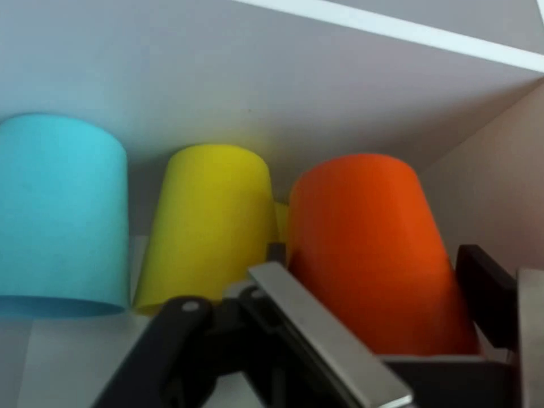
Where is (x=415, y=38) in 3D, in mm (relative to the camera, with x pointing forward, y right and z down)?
(159, 56, -64)

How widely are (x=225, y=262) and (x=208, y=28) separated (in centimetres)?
9.7

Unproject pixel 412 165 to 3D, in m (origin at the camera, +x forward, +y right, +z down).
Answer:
(0.251, 0.087, -0.024)

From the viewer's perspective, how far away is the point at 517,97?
19.1 centimetres

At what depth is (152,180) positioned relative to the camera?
26.1 centimetres

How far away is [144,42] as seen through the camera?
0.159 m

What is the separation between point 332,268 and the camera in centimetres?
13.6

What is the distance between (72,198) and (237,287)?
0.099 meters

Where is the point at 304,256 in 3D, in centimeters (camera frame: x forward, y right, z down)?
(14.6, 1.1, 1.9)

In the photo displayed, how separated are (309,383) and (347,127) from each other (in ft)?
0.489

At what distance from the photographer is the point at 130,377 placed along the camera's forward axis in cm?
8.5

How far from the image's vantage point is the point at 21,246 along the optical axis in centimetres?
17.0

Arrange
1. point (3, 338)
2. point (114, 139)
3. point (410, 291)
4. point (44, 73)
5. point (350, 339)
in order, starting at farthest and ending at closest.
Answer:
point (3, 338), point (114, 139), point (44, 73), point (410, 291), point (350, 339)

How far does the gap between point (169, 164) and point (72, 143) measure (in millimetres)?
51

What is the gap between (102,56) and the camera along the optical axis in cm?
16.6

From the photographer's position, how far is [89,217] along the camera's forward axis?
19.0 cm

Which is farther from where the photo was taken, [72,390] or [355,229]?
[72,390]

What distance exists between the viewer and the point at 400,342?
117mm

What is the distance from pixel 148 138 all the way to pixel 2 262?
0.283ft

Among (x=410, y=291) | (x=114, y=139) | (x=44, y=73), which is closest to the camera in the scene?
(x=410, y=291)

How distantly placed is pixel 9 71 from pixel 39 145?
0.032 meters

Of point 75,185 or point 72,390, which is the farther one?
point 72,390

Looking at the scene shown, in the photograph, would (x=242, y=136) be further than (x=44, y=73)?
Yes
